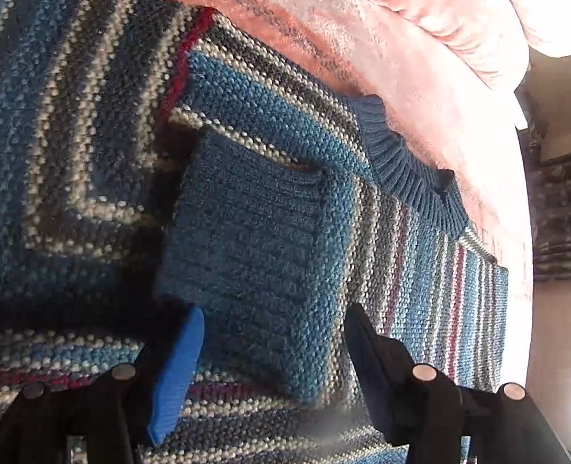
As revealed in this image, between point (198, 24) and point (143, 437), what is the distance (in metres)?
0.171

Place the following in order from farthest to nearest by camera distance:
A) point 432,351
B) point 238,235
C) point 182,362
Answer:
1. point 432,351
2. point 238,235
3. point 182,362

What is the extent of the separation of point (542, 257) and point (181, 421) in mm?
2573

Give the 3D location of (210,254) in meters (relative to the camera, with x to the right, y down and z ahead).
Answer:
(-0.030, 0.009, 0.127)

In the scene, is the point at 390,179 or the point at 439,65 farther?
the point at 439,65

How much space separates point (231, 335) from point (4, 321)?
0.302ft

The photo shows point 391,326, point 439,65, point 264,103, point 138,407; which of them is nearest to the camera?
point 138,407

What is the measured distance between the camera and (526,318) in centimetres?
56.6

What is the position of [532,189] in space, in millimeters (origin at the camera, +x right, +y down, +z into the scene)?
(1979, -341, 2002)

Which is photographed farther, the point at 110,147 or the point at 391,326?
the point at 391,326

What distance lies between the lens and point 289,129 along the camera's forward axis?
0.168 metres

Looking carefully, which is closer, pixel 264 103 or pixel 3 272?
pixel 3 272

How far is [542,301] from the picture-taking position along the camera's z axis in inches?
70.16

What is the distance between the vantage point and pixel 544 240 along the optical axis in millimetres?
1833

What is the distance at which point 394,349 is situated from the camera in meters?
0.090

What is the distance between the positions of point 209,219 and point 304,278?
0.055m

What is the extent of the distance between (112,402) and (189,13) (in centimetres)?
16.8

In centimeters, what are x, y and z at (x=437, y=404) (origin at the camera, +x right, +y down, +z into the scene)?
(3.7, 4.2, 6.4)

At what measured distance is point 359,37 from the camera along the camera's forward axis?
0.258 meters

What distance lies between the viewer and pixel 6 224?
78 mm

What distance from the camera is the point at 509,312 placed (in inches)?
17.77

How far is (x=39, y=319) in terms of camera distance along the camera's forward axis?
83 mm

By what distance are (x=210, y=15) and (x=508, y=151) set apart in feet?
2.383
